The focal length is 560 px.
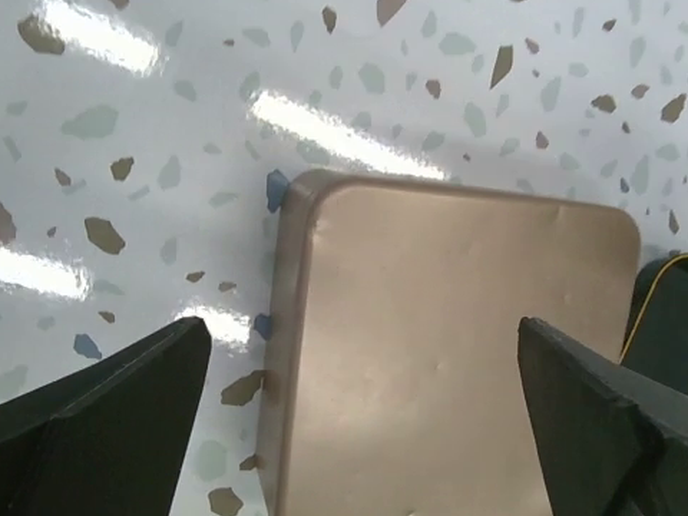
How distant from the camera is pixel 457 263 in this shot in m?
0.255

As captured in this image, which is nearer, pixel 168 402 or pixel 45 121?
pixel 168 402

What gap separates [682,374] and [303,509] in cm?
30.6

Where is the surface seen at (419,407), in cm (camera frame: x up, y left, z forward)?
(-7.1, -3.6, 26.5)

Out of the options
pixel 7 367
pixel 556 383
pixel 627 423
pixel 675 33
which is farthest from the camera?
pixel 675 33

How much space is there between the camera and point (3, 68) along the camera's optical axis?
9.87 inches

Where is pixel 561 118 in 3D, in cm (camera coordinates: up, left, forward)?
(8.6, -13.4, 33.1)

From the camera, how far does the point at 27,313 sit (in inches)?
10.78

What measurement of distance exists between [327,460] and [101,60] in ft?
0.686

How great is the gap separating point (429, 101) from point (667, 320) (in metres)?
0.241

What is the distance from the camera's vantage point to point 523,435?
286mm

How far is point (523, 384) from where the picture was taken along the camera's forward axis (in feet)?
0.464

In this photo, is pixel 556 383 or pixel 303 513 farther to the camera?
pixel 303 513

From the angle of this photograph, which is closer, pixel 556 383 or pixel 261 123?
pixel 556 383

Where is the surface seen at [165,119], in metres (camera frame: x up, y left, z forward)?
(0.066, 0.085, 0.272)

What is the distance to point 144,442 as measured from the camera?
0.371ft

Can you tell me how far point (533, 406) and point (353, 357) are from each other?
0.126m

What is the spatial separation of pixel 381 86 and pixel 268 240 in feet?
0.334

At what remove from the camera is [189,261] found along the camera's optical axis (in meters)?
0.289

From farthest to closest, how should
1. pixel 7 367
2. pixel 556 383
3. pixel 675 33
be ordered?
pixel 675 33
pixel 7 367
pixel 556 383

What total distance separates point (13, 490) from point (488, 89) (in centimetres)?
29.8

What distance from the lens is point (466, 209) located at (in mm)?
252

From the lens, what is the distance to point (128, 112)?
0.267 m
